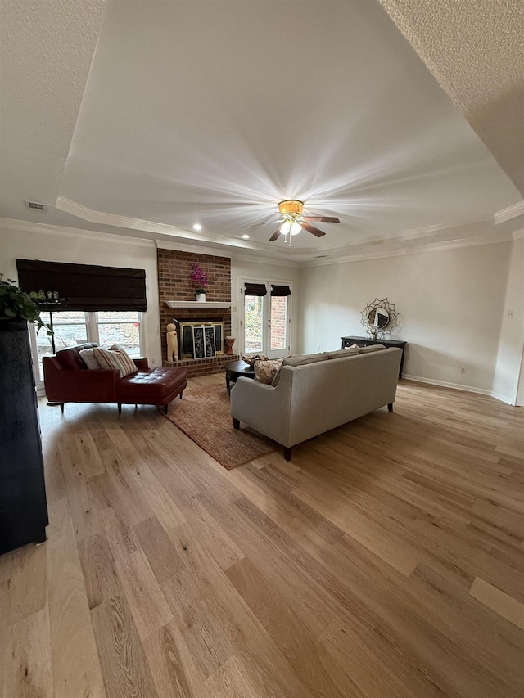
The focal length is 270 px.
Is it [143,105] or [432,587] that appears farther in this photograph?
[143,105]

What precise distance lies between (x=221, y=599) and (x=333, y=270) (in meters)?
6.21

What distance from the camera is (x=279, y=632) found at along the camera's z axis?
1174 millimetres

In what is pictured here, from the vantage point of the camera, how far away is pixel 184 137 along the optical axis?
2.01m

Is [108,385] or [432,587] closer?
[432,587]

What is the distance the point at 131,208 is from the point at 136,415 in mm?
2641

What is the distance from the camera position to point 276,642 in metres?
1.14

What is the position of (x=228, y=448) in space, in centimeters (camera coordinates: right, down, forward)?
(-32, 96, 263)

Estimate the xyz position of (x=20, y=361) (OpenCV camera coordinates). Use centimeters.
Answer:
(-133, 7, 149)

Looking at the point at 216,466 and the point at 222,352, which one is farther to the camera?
the point at 222,352

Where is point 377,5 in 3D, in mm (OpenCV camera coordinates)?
(462, -1382, 1095)

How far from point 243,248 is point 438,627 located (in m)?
5.25

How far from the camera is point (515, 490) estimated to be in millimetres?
2105

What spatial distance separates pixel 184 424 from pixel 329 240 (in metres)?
3.99

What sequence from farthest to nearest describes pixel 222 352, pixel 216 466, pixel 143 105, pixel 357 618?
pixel 222 352 → pixel 216 466 → pixel 143 105 → pixel 357 618

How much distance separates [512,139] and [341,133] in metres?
1.00

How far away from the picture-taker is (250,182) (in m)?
2.68

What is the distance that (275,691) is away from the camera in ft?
3.26

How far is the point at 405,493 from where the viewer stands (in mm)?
2062

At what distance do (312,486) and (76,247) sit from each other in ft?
15.1

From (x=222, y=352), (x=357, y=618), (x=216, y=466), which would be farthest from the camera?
(x=222, y=352)

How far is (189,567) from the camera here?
1.46 meters

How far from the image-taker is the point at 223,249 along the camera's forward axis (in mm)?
5434
